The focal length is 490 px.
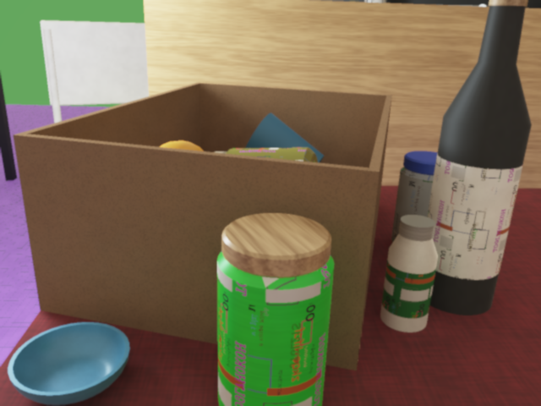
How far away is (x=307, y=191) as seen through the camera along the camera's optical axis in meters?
0.36

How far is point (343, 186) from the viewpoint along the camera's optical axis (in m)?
0.35

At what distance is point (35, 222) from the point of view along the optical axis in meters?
0.43

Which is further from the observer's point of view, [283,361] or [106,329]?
[106,329]

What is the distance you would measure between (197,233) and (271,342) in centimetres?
12.7

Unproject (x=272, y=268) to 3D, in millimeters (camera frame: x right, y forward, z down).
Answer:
(1, 286, 38)

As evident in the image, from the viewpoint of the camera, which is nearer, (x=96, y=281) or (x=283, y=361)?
(x=283, y=361)

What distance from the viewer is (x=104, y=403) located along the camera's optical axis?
0.36 m

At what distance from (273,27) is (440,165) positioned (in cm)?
63.0

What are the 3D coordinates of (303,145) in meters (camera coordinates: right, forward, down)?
(0.045, 0.673, -0.080)

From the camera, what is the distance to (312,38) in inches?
39.16

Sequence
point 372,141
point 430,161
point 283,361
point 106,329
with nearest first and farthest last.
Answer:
1. point 283,361
2. point 106,329
3. point 430,161
4. point 372,141

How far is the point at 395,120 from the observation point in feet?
3.48

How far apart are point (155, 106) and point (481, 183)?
40.3 cm

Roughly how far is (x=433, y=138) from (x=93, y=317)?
852mm

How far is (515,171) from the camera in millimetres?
437

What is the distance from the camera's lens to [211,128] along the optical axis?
78.3cm

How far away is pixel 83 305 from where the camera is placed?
452mm

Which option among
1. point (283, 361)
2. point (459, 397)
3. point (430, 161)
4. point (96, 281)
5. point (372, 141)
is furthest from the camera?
point (372, 141)

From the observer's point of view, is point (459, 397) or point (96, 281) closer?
point (459, 397)

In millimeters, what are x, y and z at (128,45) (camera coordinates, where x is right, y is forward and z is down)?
(-572, 1965, -633)

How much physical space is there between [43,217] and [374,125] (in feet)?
1.55

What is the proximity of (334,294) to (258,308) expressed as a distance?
106 millimetres
